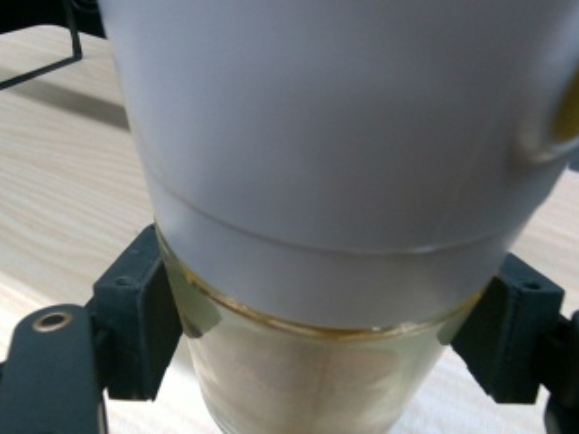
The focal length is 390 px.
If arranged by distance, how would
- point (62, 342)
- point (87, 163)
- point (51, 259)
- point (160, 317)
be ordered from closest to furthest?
point (62, 342) < point (160, 317) < point (51, 259) < point (87, 163)

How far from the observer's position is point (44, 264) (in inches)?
9.84

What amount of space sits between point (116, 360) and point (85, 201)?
0.263 metres

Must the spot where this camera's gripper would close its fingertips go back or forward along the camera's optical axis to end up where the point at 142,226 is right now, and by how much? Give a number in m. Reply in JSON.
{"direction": "forward", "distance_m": 0.173}

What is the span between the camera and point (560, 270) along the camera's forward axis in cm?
29.8

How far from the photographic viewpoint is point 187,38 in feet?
0.131

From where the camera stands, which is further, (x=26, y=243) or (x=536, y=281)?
(x=26, y=243)

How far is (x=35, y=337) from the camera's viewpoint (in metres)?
0.060

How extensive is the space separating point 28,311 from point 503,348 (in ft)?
0.807

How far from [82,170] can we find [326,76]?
343 mm

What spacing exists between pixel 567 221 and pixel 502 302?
33.1cm

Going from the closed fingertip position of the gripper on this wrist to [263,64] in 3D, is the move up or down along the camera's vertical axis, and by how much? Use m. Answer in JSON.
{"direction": "up", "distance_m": 0.022}

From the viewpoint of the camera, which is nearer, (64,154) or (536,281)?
(536,281)

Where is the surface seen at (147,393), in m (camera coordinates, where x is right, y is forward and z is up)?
(-0.028, 0.075, -0.034)

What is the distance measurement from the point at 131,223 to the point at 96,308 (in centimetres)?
23.2

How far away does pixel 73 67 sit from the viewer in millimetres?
491

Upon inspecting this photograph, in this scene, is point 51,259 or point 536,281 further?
point 51,259

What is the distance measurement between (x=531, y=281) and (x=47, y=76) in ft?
1.801

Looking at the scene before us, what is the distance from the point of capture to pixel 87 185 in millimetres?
314

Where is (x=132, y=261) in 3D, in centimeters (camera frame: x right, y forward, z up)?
(-3.3, 8.0, -0.9)

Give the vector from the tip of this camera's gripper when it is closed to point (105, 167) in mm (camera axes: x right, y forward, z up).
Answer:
(-164, 223, 50)

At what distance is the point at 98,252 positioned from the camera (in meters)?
0.264

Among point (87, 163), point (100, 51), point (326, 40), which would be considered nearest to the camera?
point (326, 40)

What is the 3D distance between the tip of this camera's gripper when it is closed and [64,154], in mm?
316

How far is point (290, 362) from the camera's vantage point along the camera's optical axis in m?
0.070

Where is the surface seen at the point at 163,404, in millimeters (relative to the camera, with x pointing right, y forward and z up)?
(-64, 197, -95)

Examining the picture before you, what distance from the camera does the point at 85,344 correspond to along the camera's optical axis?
5.9 cm
